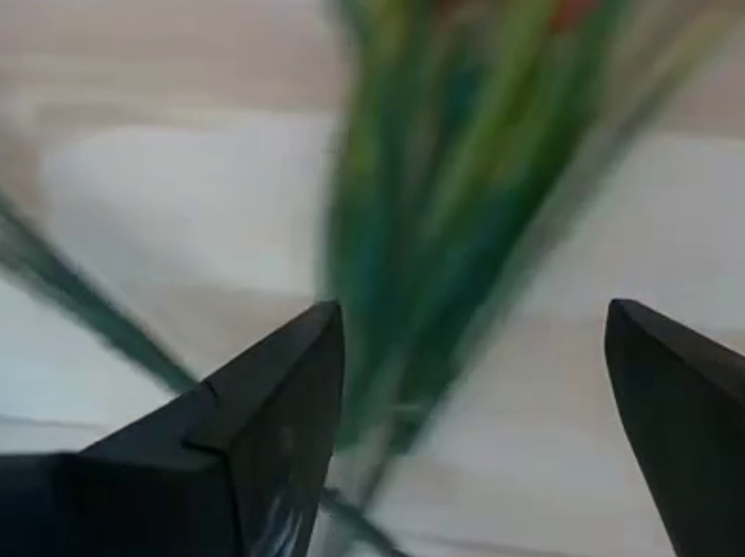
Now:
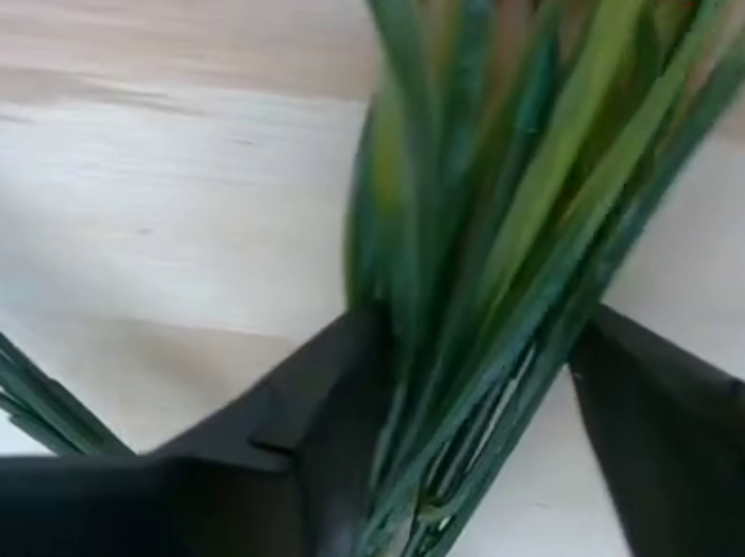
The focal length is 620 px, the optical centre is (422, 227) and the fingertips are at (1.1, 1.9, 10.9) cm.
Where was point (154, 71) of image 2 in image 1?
[189, 102]
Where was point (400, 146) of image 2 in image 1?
[365, 134]
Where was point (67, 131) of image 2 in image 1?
[131, 148]
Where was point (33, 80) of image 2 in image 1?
[105, 113]
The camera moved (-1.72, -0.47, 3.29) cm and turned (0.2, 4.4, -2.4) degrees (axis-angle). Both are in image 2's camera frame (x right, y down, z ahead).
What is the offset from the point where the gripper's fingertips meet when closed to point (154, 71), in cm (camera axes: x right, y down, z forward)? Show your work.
Match in image 1: (189, 102)
Lens distortion: small
Corrected for the turn = (189, 102) rotated by (-0.2, -4.4, 2.4) degrees = (139, 89)
Parallax in y = 89 − 71 = 18 px
Pixels from centre = 89 − 227 = -138 px
Depth = (focal length × move down − pixels from centre × move ahead) ÷ parallax = (620 × (-0.47) − (-138) × 3.29) ÷ 18 = (-291.4 − (-454.02)) ÷ 18 = 162.62 ÷ 18 = 9.0 cm
Right of the camera = (x − centre x) × depth ÷ focal length = (154 − 422) × 9.0 ÷ 620 = -3.9 cm
Down from the camera = (y − centre y) × depth ÷ focal length = (71 − 227) × 9.0 ÷ 620 = -2.3 cm
From the fingertips = (right, down, depth) − fingertips = (-3.9, -2.3, 9.0) − (1.1, 1.9, 10.9) = (-5.0, -4.2, -1.9) cm
Is that point where the fingertips would close? no
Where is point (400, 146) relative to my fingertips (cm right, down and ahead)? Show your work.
Match in image 1: (365, 134)
Lens distortion: small
Corrected for the turn = (365, 134) rotated by (-0.2, -4.4, 2.4) degrees = (321, 132)
Parallax in x = 321 − 400 = -79 px
Pixels from centre = 321 − 422 = -101 px
Depth = (focal length × move right − pixels from centre × move ahead) ÷ parallax = (620 × (-1.72) − (-101) × 3.29) ÷ (-79) = (-1066.4 − (-332.29)) ÷ (-79) = -734.11 ÷ (-79) = 9.3 cm
Right of the camera = (x − centre x) × depth ÷ focal length = (400 − 422) × 9.3 ÷ 620 = -0.3 cm
Down from the camera = (y − centre y) × depth ÷ focal length = (146 − 227) × 9.3 ÷ 620 = -1.2 cm
From the fingertips = (right, down, depth) − fingertips = (-0.3, -1.2, 9.3) − (1.1, 1.9, 10.9) = (-1.4, -3.1, -1.6) cm
Is that point where the fingertips would close? no
